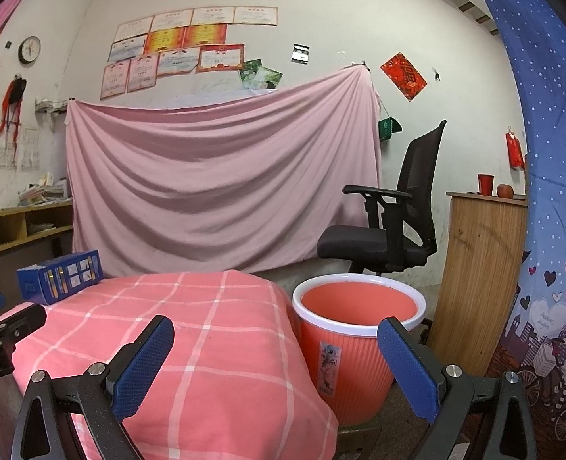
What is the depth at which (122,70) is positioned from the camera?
104.4cm

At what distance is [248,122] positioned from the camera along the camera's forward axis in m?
1.198

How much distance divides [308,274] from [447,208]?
3.905 ft

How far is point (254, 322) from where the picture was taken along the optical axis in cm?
32.5

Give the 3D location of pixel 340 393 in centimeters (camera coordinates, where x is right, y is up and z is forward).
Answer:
(11.5, -31.0, 38.4)

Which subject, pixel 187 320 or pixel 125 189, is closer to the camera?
pixel 187 320

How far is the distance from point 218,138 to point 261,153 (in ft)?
0.795

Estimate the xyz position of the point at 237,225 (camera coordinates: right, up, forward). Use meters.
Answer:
(-0.236, 0.024, 1.252)

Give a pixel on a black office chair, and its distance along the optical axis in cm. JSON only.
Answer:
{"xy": [389, 228], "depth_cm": 71.4}

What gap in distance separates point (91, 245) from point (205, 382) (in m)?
1.298

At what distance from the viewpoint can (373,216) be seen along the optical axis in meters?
1.205

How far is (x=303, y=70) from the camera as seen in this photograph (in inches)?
49.06

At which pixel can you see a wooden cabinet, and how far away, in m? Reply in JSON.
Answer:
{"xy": [477, 275], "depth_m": 0.605}

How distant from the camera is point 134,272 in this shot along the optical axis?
1.133m

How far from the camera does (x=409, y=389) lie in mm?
67

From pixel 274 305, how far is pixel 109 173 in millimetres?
1213

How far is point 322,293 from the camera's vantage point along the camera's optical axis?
550 mm

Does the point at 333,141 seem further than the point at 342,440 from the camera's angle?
Yes

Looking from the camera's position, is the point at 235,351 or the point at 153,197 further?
the point at 153,197
